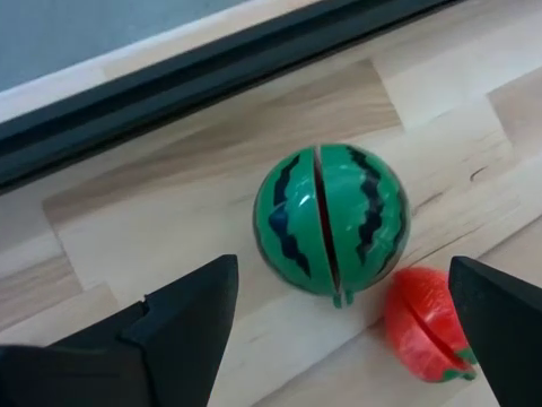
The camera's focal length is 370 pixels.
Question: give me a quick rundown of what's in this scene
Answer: a green toy watermelon with dark stripes and a split down the middle sits on a light wood-patterned surface, with a red fruit- or veggie-like toy beside it. two black gripper fingers reach in from the bottom, and a dark rail runs diagonally across the top left with a grey area beyond it.

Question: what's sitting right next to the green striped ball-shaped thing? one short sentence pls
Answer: a red toy with green leafy bits is next to it.

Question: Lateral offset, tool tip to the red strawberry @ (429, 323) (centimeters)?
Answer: right: 3.8

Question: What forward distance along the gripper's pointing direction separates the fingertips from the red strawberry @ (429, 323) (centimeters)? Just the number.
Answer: 2.9

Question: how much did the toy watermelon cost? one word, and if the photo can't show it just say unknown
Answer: unknown

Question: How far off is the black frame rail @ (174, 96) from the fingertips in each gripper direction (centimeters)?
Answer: left: 7.0; up: 4.6; forward: 6.7

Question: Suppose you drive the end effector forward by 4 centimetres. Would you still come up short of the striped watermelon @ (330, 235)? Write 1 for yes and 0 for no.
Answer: 0

